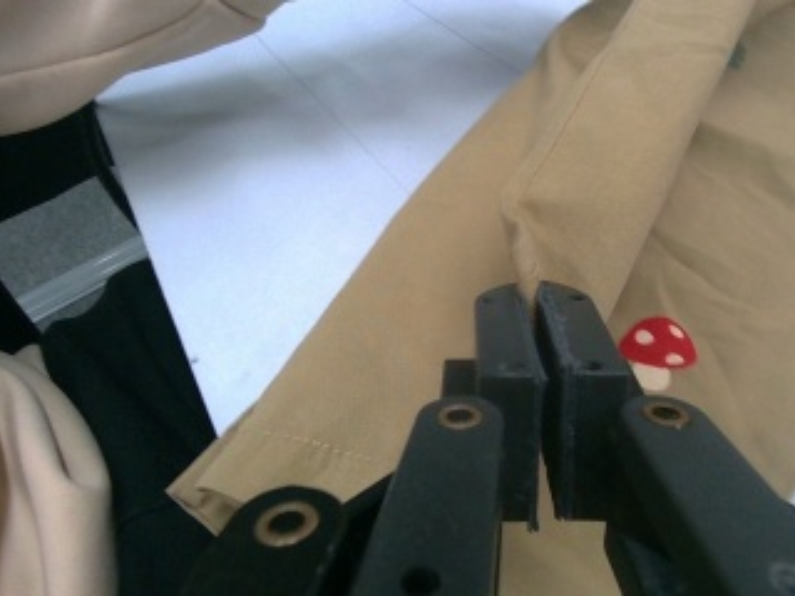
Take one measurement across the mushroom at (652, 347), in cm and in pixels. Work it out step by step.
Real size ~ 1.8 cm
Opposite edges: (634, 326), (672, 369)
Size in the image = sqrt((672 - 634)**2 + (369 - 326)**2) = 57 px
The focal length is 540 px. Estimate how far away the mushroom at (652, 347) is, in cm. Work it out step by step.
Distance from the camera = focal length * real size / size in the image = 540 * 1.8 / 57 = 17.1 cm
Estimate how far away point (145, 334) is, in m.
0.323
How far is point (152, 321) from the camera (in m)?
0.329
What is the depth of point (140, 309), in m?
0.338
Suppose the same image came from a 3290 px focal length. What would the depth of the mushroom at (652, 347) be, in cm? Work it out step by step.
Distance from the camera = focal length * real size / size in the image = 3290 * 1.8 / 57 = 103.9 cm
